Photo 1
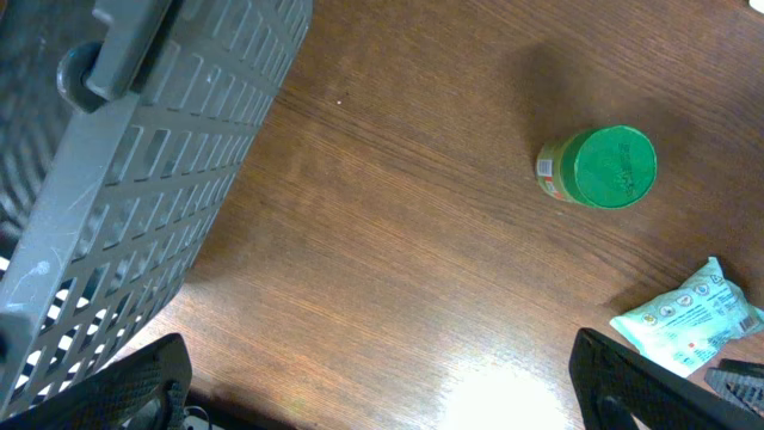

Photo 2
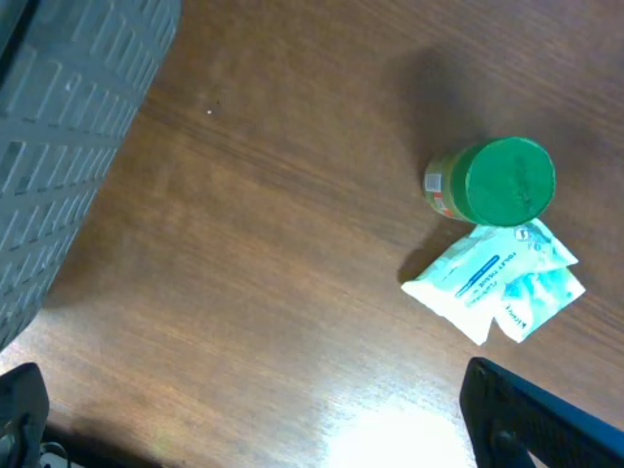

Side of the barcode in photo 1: right.
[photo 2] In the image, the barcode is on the right.
